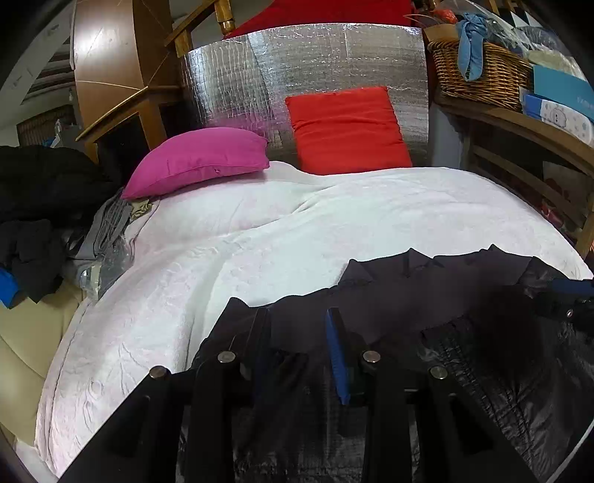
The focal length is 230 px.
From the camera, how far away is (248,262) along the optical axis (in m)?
0.387

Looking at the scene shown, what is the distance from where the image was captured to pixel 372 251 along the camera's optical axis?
0.350m

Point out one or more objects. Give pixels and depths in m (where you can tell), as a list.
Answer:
- dark jacket (427, 297)
- white bedspread (260, 230): 0.474 m

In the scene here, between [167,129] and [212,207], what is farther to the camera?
[167,129]

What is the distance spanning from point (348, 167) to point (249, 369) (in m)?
0.773

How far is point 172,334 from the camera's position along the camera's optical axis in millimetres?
287

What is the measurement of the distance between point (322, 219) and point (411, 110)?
0.817 meters

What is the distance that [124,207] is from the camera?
0.472 meters

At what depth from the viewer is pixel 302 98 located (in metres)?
0.782

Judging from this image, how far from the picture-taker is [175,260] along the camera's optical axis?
45.2 cm

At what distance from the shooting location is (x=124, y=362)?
25.4cm

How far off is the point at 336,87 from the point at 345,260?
0.840 metres

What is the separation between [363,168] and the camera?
729mm

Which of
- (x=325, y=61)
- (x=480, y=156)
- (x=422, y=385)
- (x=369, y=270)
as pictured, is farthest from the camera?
(x=480, y=156)

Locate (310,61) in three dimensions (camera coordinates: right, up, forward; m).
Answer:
(0.060, 0.803, 0.687)

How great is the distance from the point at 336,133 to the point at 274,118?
30.3cm

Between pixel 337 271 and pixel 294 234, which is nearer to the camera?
pixel 337 271

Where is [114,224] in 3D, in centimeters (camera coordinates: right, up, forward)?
(-45.4, 8.0, 43.8)
